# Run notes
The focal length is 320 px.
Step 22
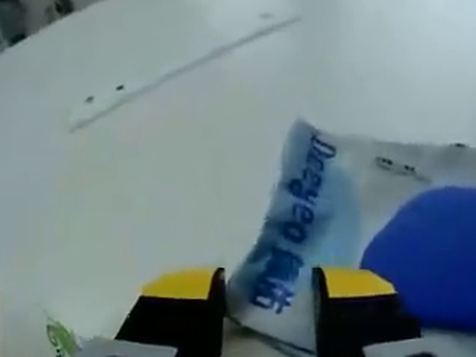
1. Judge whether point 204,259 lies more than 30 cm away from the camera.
No
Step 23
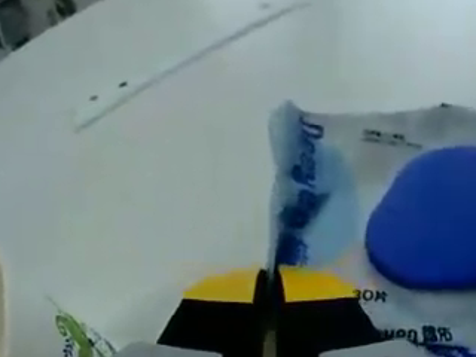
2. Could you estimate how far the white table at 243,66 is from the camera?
26.3 cm
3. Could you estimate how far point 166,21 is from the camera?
39.6 cm
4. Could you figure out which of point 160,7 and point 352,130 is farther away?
Point 160,7
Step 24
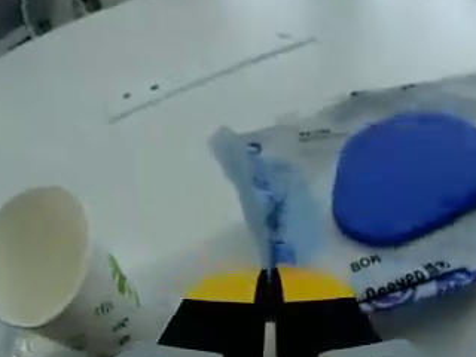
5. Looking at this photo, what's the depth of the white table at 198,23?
49.3 cm
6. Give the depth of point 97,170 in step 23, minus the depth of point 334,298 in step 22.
13.1 cm
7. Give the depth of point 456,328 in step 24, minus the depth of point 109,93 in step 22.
-15.7 cm
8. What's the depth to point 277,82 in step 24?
32.4 cm
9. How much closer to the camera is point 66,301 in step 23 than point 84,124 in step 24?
16.5 cm
